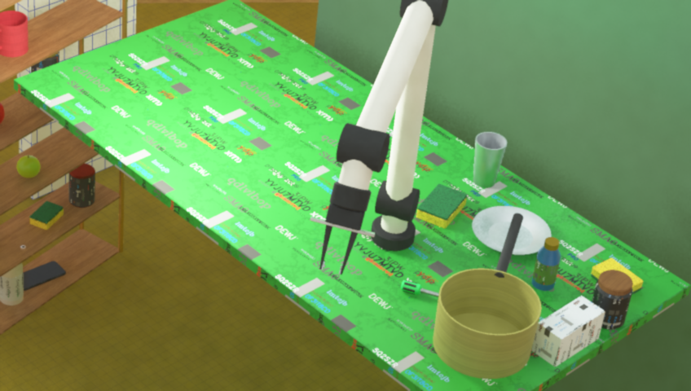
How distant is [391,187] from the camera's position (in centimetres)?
334.6

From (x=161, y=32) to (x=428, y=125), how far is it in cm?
73.3

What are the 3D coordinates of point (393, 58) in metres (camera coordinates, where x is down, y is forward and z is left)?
(-0.252, 2.967, -0.089)

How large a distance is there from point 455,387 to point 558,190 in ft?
3.617

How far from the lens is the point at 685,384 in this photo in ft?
13.115

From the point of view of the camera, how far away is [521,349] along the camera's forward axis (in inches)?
122.34

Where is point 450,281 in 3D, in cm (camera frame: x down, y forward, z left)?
(16.9, 318.3, -20.6)

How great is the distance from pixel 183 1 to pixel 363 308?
9.859ft

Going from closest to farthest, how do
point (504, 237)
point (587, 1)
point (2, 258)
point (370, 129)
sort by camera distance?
point (370, 129) → point (504, 237) → point (587, 1) → point (2, 258)

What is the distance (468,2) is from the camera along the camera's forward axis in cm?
406.8

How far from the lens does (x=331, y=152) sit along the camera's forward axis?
3.690 meters

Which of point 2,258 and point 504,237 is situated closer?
point 504,237

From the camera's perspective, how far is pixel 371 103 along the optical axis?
289.6 centimetres

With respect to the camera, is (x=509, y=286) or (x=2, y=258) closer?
(x=509, y=286)

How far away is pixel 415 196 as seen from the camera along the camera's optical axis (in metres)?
3.356

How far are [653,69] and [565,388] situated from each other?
40.23 inches

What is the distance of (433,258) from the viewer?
3.410 m

